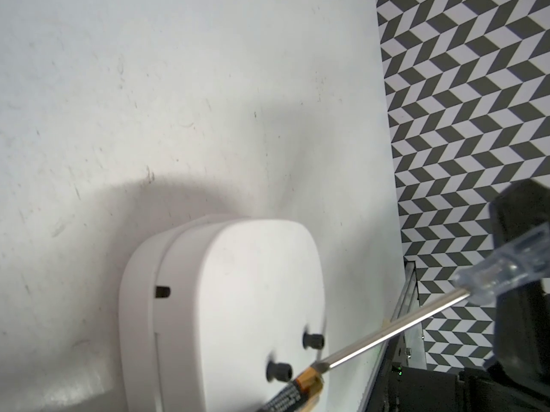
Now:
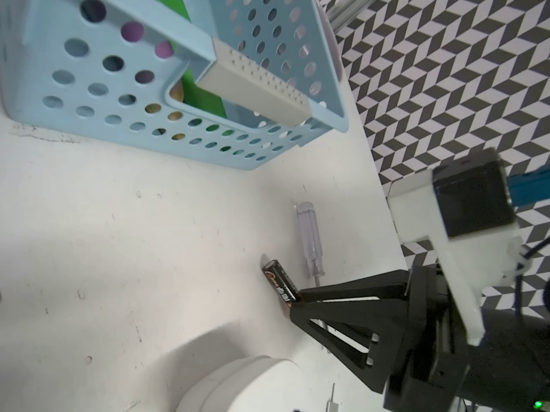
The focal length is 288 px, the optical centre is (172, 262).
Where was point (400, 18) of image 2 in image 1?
out of view
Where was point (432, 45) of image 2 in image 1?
out of view
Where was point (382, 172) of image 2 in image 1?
[379, 10]
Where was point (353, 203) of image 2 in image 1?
[344, 12]
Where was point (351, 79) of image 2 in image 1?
out of view
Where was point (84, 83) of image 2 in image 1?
out of view
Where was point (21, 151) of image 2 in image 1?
out of view
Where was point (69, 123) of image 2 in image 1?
out of view
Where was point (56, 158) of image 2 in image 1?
out of view
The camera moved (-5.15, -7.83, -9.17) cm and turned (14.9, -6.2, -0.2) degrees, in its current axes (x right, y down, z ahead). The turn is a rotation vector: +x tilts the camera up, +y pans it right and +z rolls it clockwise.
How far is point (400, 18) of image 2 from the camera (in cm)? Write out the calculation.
Match in image 1: out of view, so can't triangulate
Estimated depth ≈ 54.4 cm
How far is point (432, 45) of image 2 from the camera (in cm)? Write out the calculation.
Match in image 1: out of view, so can't triangulate
Estimated depth ≈ 51.9 cm
